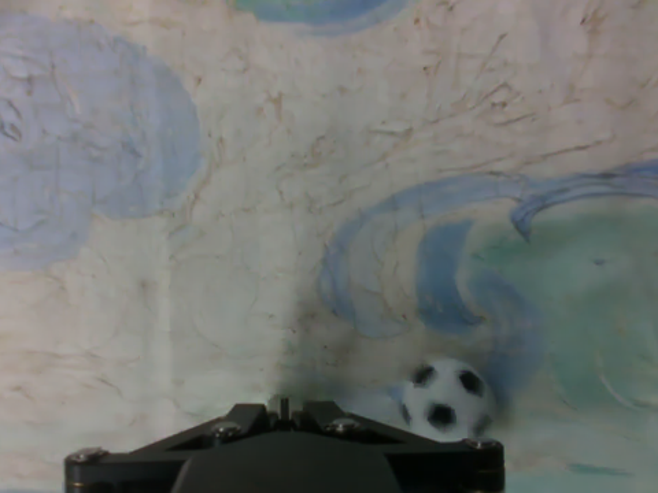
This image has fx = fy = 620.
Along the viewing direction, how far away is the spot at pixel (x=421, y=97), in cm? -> 25.2 centimeters
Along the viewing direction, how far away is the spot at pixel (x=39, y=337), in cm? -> 24.6 centimeters
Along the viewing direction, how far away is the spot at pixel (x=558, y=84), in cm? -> 25.6 centimeters
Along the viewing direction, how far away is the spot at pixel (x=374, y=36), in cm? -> 24.7 centimeters
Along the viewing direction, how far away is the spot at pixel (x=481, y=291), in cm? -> 26.2 centimeters
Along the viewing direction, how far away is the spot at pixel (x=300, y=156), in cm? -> 24.9 centimeters
